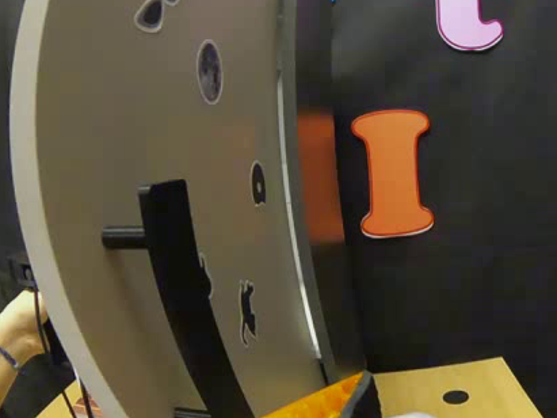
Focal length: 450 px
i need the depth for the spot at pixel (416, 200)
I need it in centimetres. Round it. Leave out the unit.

99

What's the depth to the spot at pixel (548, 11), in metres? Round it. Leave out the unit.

0.84

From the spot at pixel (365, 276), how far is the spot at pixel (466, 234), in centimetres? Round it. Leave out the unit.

28

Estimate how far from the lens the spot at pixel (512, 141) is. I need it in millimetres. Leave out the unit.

910

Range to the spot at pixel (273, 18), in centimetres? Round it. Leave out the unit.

46

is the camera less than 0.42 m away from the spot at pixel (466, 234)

no

